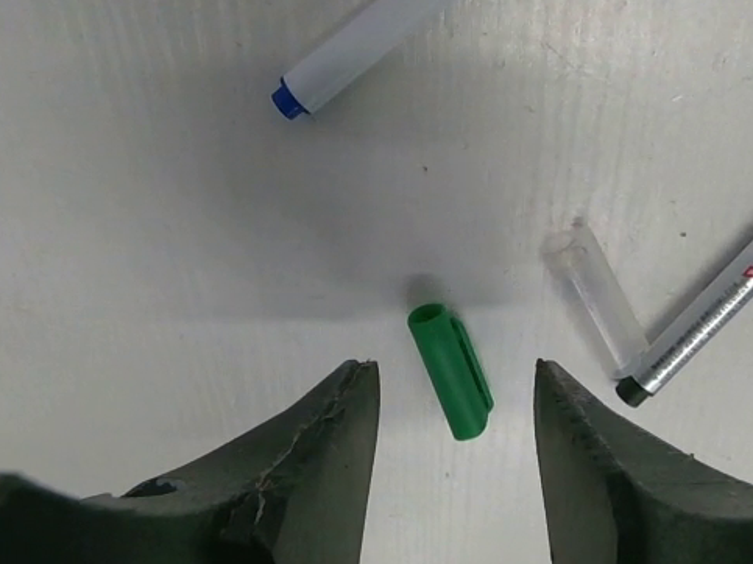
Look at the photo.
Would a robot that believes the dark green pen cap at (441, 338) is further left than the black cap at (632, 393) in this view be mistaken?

no

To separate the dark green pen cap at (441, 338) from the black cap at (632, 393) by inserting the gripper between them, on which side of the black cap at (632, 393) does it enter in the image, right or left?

left

